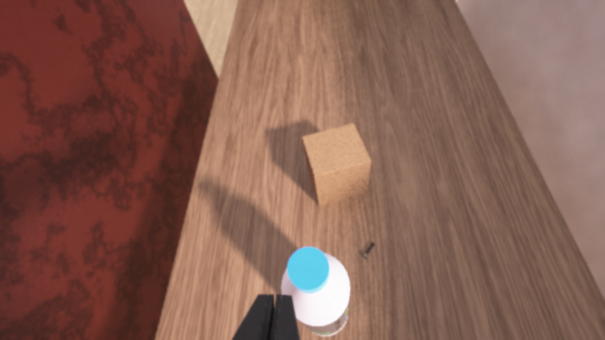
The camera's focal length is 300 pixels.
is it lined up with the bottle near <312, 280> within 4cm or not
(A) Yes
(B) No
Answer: B
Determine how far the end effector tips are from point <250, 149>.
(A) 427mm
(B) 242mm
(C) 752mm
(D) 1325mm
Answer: A
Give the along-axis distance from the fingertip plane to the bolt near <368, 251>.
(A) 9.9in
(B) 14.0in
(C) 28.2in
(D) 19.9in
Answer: A
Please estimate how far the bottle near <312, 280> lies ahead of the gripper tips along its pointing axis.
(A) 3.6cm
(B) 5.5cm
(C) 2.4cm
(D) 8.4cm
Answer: D
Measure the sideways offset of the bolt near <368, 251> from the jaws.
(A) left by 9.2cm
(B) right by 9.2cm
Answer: B
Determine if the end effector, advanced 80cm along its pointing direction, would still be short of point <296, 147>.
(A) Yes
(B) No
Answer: B
